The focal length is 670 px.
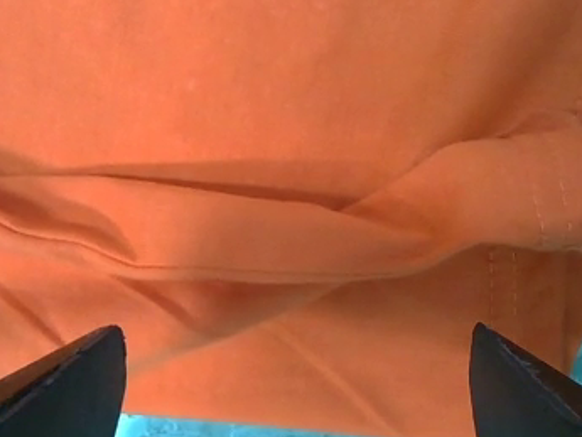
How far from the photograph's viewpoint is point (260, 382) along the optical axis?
0.664 ft

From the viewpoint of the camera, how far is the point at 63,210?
187 mm

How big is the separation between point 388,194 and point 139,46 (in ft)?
0.248

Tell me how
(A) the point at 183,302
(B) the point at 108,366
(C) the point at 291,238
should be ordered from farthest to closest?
(A) the point at 183,302
(C) the point at 291,238
(B) the point at 108,366

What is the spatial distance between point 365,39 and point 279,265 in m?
0.061

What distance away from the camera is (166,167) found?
0.186 metres

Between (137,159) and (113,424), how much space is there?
0.248 feet

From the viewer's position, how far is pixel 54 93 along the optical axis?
0.183 m

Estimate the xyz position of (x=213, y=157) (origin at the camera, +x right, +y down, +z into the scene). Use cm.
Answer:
(-2.1, -1.6, 18.4)

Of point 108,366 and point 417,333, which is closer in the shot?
point 108,366

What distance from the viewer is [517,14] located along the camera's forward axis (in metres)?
0.166

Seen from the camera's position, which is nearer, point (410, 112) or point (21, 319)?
point (410, 112)

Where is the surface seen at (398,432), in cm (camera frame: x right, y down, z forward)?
(3.4, 6.7, 20.1)

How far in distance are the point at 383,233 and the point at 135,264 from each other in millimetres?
68

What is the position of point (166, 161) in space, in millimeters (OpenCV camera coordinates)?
(-34, -15, 186)

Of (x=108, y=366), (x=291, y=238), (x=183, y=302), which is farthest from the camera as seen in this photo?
(x=183, y=302)

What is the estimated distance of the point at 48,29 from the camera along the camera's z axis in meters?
0.178

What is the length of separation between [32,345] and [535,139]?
157 mm

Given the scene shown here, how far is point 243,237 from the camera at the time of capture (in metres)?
0.170

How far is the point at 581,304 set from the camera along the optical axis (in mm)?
183

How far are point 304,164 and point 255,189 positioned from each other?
1.5 centimetres

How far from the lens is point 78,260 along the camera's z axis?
0.584 ft

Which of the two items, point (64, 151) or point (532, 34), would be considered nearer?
point (532, 34)
